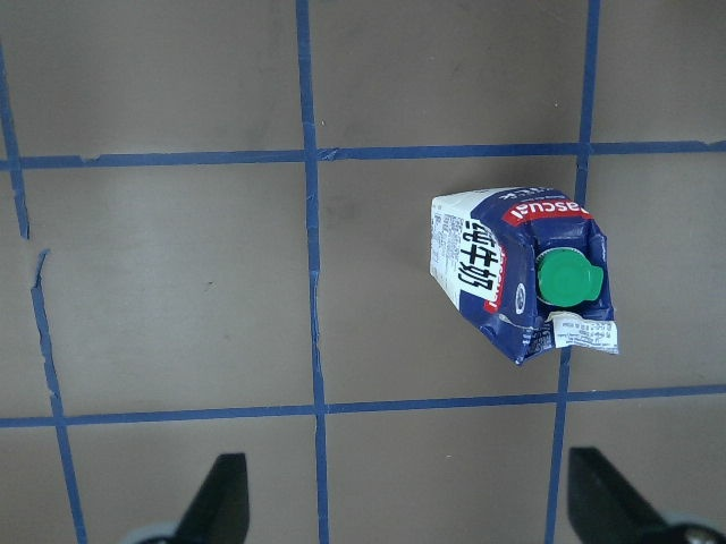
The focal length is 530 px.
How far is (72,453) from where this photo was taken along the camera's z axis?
0.505 meters

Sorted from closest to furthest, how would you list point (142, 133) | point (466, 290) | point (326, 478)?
point (466, 290), point (142, 133), point (326, 478)

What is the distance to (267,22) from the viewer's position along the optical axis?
419mm

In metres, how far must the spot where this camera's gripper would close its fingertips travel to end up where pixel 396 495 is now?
0.415

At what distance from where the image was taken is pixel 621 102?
45.1 cm

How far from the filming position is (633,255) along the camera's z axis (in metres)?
0.486

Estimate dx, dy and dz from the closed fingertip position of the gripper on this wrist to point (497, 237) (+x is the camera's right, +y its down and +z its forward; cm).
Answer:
(6.8, -7.9, 16.0)

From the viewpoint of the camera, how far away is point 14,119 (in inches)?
16.81

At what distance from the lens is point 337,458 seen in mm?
523

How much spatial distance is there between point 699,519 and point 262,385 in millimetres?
491

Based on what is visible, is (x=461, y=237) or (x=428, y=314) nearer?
(x=461, y=237)

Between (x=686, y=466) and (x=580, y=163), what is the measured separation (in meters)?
0.344

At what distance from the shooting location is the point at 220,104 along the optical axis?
0.433 meters

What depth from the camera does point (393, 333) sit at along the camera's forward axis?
49.2 centimetres

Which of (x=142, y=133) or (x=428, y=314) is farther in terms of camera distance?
(x=428, y=314)

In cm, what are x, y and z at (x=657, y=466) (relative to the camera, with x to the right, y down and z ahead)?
(30.3, 20.2, 54.6)

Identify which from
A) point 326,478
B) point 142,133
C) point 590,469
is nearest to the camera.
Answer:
point 590,469

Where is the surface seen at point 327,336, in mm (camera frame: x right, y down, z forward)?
(-35, 59, 489)

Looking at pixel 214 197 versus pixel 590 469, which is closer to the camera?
pixel 590 469

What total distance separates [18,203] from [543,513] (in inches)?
22.98

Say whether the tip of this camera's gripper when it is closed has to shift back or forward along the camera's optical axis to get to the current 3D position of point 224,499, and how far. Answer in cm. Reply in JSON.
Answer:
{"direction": "back", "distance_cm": 3.8}

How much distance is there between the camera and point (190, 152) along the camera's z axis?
44.1 cm

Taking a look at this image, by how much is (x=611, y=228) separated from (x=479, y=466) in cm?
26.6

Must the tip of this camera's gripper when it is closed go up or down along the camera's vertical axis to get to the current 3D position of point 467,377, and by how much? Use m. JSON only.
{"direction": "down", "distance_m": 0.044}

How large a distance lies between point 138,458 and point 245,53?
38.7cm

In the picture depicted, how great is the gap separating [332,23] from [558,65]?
0.624 feet

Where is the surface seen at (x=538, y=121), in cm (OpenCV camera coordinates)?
(14.8, -12.9, 45.1)
